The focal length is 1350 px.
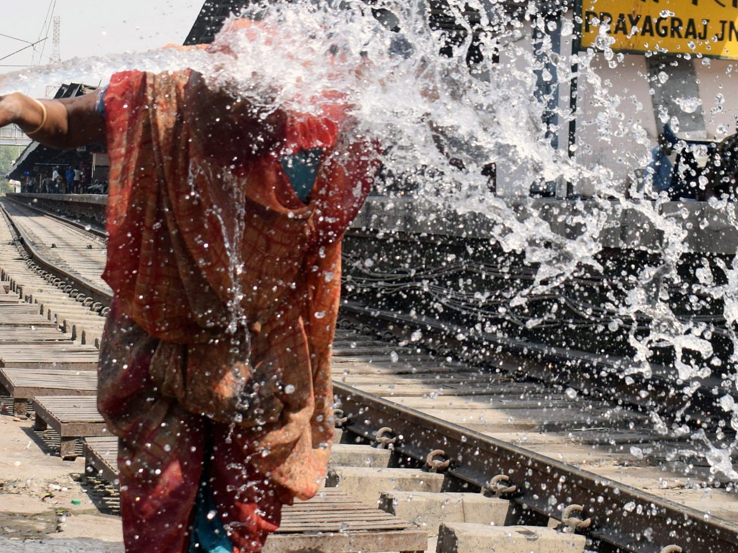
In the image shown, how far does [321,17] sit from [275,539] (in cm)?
162

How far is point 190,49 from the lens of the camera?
10.0ft

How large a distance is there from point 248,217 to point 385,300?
436 inches

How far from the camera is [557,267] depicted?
1103cm

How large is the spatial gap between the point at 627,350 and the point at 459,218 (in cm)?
395

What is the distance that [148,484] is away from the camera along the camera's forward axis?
2.94 m

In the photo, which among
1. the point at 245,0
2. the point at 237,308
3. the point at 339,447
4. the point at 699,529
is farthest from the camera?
the point at 245,0

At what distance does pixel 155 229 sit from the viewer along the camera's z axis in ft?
9.65

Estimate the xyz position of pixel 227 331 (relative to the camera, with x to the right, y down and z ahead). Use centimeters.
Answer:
(-31, 12, 298)

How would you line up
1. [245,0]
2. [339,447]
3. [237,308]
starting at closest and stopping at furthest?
[237,308], [339,447], [245,0]

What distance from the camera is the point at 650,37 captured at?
43.5ft

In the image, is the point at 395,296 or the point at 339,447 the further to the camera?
the point at 395,296

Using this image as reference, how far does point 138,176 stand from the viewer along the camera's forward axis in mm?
2924

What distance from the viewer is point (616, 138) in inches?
667

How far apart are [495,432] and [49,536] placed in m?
2.60

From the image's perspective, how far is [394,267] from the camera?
14.7 m

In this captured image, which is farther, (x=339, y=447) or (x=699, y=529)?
(x=339, y=447)

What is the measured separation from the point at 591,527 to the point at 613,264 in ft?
17.0

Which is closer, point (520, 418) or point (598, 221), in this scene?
point (520, 418)

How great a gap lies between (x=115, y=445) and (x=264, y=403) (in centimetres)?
282

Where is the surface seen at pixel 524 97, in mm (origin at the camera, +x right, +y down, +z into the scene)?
(1778, -2046, 15339)

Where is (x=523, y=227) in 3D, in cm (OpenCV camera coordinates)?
(122, -39, 1056)

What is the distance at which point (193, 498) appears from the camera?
2976mm
